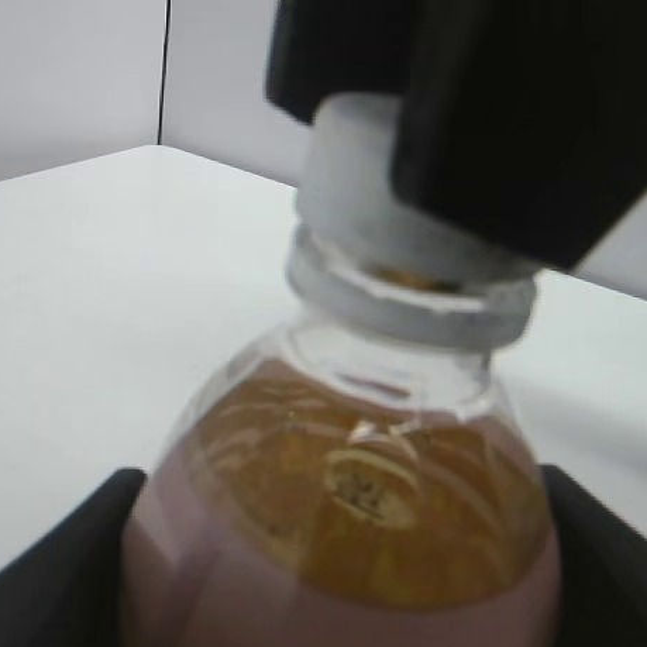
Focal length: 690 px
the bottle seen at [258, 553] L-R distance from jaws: 0.9 cm left
